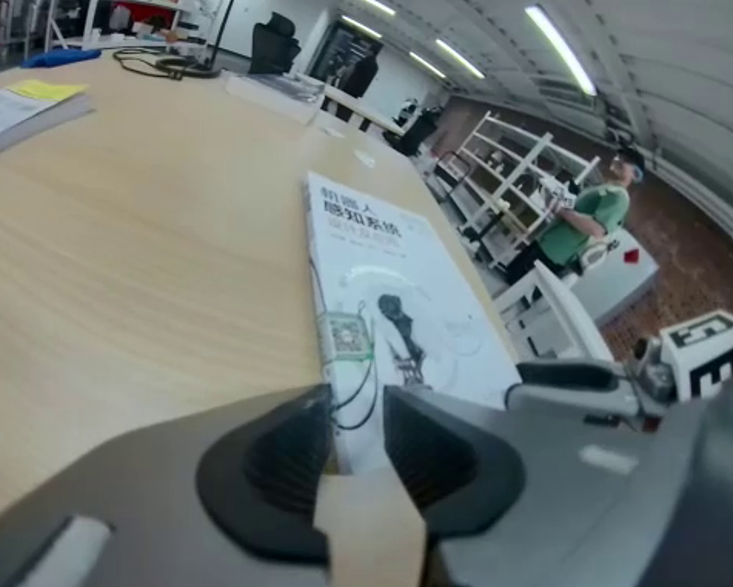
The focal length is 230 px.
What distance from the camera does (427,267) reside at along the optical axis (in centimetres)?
23.8

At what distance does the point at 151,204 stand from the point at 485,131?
5.671 metres

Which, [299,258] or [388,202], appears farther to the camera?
[388,202]

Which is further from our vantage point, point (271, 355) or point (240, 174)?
point (240, 174)

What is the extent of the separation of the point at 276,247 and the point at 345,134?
46.9cm

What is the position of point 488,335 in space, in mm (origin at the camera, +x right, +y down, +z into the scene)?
(120, 42, 215)

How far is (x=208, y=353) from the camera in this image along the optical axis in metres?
0.099

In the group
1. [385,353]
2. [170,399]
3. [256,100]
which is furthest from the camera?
[256,100]

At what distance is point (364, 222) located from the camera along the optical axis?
0.230 meters

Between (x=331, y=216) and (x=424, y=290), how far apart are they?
11.0cm

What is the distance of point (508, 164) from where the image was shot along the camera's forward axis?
321.4 centimetres

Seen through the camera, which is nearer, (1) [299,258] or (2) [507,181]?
(1) [299,258]

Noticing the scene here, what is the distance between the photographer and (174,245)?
4.55 inches

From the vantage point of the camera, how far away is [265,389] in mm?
106

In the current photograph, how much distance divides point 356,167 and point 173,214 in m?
0.315

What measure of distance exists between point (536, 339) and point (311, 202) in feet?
8.991

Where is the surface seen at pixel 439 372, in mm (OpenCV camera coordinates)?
(52, 56, 159)

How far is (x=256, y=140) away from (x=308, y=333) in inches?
10.60

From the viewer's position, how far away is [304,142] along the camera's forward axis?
32.1 centimetres

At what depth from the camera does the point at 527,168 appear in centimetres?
275.0

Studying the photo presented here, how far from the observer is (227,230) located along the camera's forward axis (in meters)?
0.146

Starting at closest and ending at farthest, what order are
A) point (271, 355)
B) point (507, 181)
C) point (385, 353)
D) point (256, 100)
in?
point (271, 355) → point (385, 353) → point (256, 100) → point (507, 181)

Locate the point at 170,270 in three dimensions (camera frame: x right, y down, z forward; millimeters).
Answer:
(-112, -11, 107)
